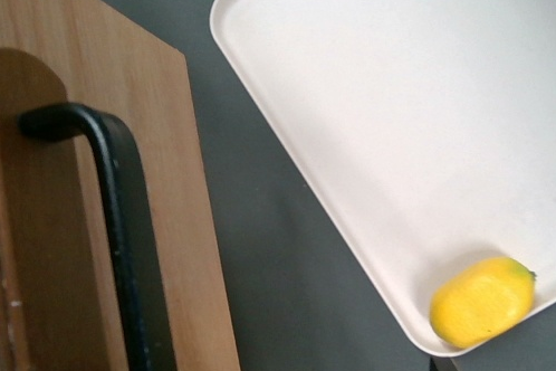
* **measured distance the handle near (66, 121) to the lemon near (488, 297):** 275 millimeters
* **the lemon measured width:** 50 millimeters
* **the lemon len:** 81 millimeters
